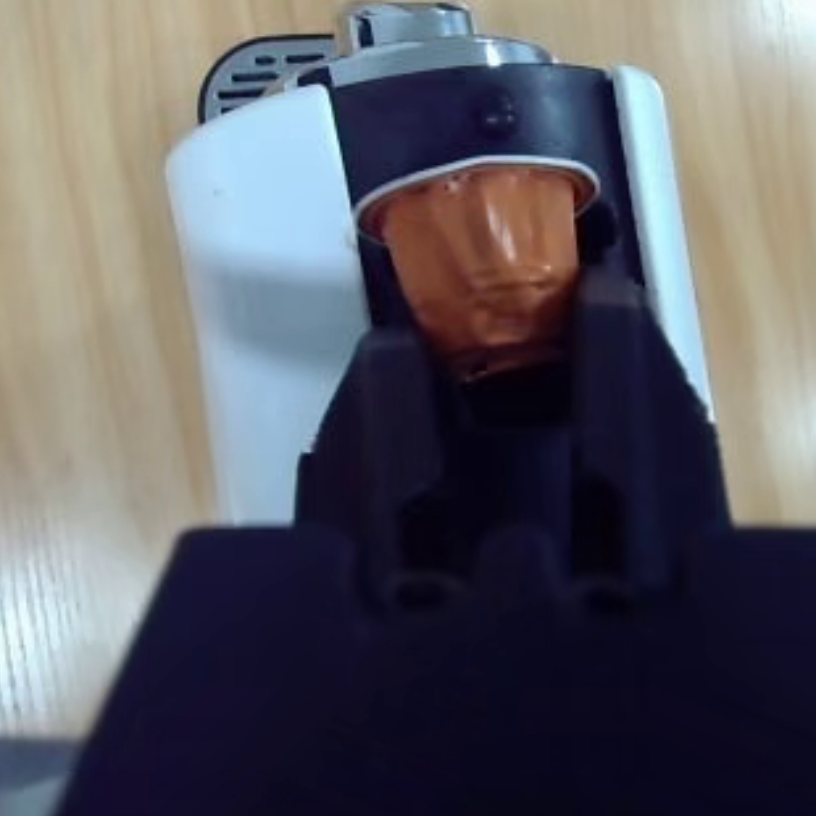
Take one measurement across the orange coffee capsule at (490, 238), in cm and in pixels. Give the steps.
Physical size ~ 3.0 cm
Edges: (467, 170), (534, 364)
Size in the image = sqrt((534 - 467)**2 + (364 - 170)**2) = 205 px
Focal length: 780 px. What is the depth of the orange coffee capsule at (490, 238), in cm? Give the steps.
Depth = focal length * physical size / size in the image = 780 * 3.0 / 205 = 11.4 cm
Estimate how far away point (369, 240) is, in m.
0.126
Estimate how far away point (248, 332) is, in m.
0.134
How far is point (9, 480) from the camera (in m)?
0.290
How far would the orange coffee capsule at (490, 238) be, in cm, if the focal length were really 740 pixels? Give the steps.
Depth = focal length * physical size / size in the image = 740 * 3.0 / 205 = 10.8 cm
